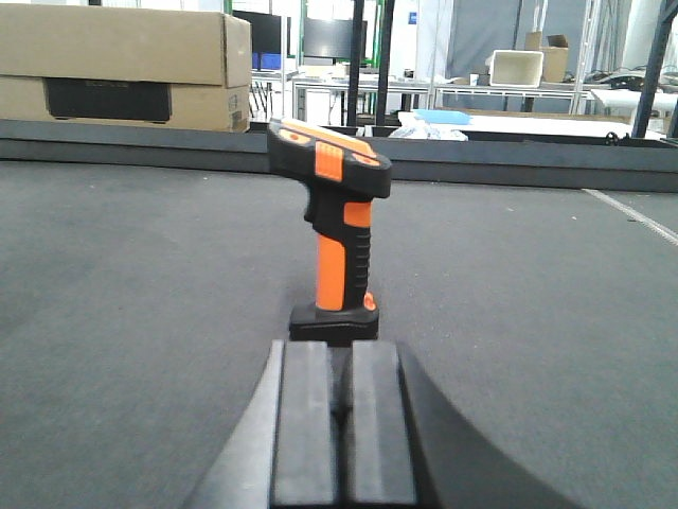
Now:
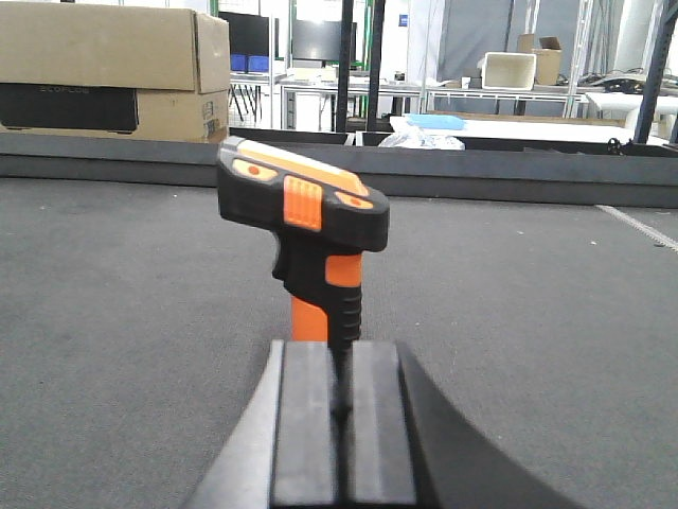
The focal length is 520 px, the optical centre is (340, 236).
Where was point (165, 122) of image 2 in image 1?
[195, 113]
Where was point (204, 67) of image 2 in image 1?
[231, 64]
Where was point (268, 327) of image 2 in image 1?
[294, 275]
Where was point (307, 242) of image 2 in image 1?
[330, 192]
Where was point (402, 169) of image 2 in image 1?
[407, 155]
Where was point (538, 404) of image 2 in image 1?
[508, 328]
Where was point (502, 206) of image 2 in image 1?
[497, 189]
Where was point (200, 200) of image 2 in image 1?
[228, 182]
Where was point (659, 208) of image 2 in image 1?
[640, 192]
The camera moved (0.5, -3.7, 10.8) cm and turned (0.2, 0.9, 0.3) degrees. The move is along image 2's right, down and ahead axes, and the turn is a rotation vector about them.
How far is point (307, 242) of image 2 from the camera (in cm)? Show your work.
Match in image 1: (330, 192)
Lens distortion: small
Corrected for the turn = (330, 192) rotated by (-0.2, -0.9, -0.3) degrees = (322, 194)
Shift in y = 194 - 242 = -48 px
Pixels from centre = 194 - 236 = -42 px
Depth = (focal length * move down - pixels from centre * move ahead) / shift = (520 * (-3.7) - (-42) * 10.8) / (-48) = (-1924 - (-453.6)) / (-48) = -1470.4 / (-48) = 30.6 cm
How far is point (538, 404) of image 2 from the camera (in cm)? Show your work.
Match in image 1: (508, 328)
Lens distortion: small
Corrected for the turn = (508, 328) rotated by (-0.2, -0.9, -0.3) degrees = (500, 329)
Shift in y = 329 - 404 = -75 px
Pixels from centre = 329 - 236 = 93 px
Depth = (focal length * move down - pixels from centre * move ahead) / shift = (520 * (-3.7) - 93 * 10.8) / (-75) = (-1924 - 1004.4) / (-75) = -2928.4 / (-75) = 39.0 cm
